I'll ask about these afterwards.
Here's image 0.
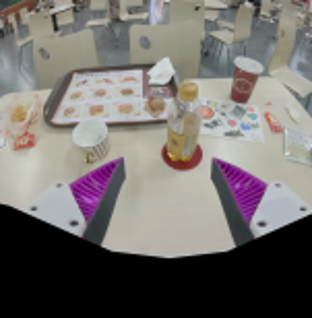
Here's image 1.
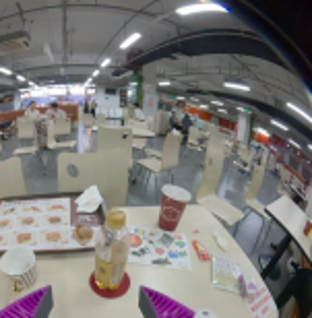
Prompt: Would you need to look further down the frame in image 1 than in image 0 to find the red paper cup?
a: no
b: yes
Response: b: yes

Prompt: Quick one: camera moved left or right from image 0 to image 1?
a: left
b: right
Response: b: right

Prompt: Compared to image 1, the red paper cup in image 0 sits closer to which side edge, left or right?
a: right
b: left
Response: a: right

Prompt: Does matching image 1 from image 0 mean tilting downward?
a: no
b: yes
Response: a: no

